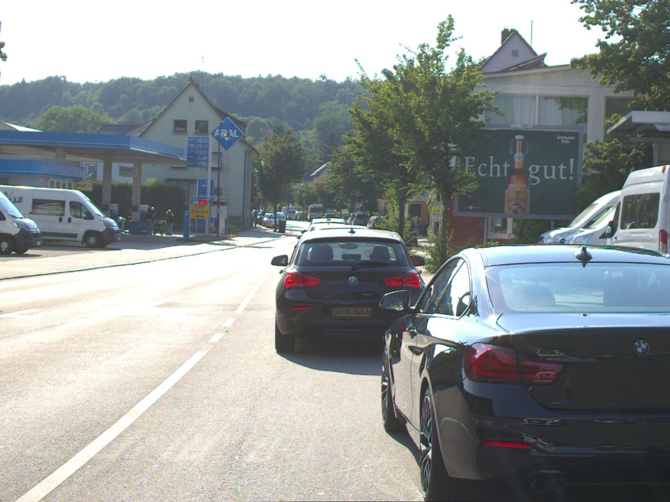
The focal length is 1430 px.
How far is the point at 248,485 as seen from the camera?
8.36m

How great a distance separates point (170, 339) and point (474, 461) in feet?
39.7

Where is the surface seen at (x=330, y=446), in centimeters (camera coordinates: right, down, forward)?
(-3, 132, 979)

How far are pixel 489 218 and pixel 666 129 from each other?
831 cm

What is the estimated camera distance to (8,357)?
15706 mm

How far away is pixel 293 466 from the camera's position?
904cm

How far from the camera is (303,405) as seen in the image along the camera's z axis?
11693 mm

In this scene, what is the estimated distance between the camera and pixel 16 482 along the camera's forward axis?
8.32 metres

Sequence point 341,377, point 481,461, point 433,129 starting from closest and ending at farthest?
point 481,461 → point 341,377 → point 433,129

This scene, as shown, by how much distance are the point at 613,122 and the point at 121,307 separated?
93.1 feet

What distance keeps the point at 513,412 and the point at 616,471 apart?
52 cm

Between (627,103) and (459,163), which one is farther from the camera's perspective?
(627,103)

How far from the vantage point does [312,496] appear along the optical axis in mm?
7977

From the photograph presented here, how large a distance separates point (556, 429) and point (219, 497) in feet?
7.87

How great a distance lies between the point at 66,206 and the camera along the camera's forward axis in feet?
202

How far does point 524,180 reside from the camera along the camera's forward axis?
43.4 metres

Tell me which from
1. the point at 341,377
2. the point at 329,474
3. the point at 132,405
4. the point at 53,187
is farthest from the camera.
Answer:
the point at 53,187

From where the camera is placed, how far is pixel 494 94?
43.2 m

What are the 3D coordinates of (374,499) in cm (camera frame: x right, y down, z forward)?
(22, 136, 792)

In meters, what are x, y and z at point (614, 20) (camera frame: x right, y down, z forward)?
(8.92, -7.33, 45.73)

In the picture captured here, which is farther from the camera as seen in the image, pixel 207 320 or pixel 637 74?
pixel 637 74

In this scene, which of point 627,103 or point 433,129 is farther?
point 627,103

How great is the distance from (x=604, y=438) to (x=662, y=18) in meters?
37.2
